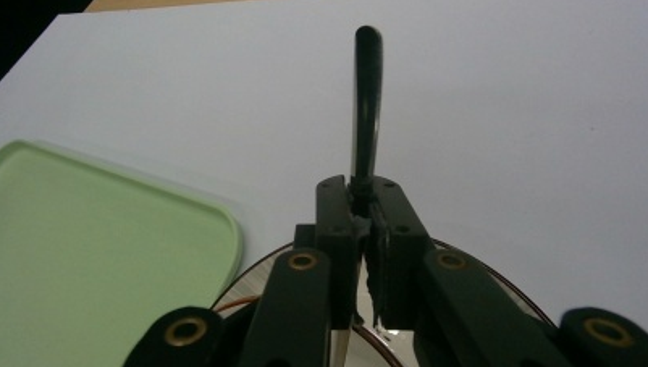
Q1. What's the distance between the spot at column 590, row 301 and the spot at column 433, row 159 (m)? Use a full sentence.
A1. The distance separating the spot at column 590, row 301 and the spot at column 433, row 159 is roughly 0.103 metres.

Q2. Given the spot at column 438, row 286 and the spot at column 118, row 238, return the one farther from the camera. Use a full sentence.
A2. Measured from the camera, the farther of the spot at column 438, row 286 and the spot at column 118, row 238 is the spot at column 118, row 238.

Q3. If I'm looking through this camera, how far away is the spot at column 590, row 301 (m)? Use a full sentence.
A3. The camera is separated from the spot at column 590, row 301 by 0.156 metres.

